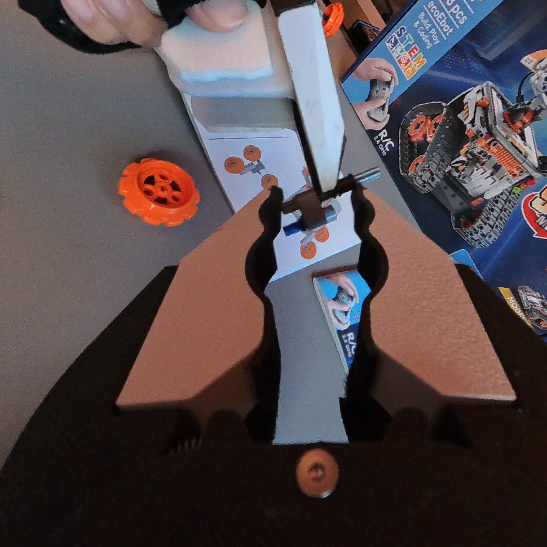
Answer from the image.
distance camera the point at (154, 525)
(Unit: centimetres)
About 5 centimetres from the camera.

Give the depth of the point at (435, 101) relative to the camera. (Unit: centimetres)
Depth: 30 centimetres.

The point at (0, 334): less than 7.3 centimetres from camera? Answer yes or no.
No

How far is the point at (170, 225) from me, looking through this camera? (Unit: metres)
It's 0.20 metres away.

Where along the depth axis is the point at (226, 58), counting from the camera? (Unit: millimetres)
124 millimetres, roughly.

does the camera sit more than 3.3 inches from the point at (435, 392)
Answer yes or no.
No

